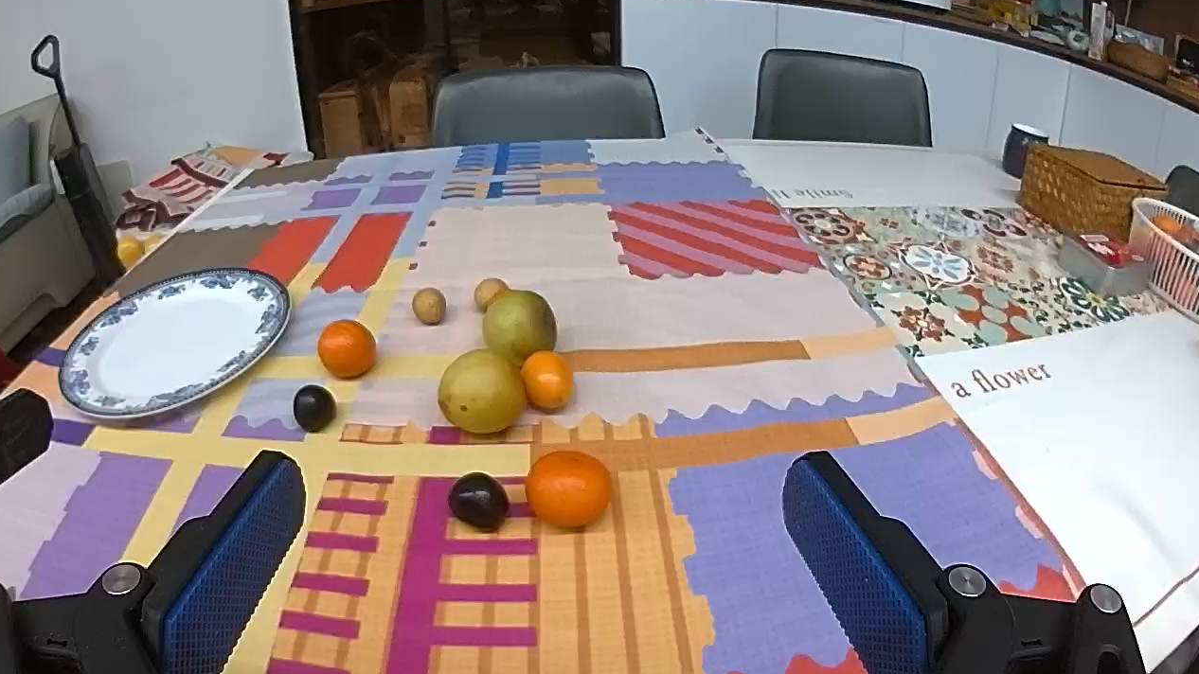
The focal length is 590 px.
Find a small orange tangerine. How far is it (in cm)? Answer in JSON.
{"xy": [546, 379], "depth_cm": 33.7}
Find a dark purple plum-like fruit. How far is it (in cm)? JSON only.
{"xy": [478, 502], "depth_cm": 26.2}
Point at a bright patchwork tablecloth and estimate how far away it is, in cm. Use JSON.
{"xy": [535, 625], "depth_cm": 22.3}
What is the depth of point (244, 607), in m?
0.076
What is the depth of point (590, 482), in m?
0.261
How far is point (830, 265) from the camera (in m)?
0.491
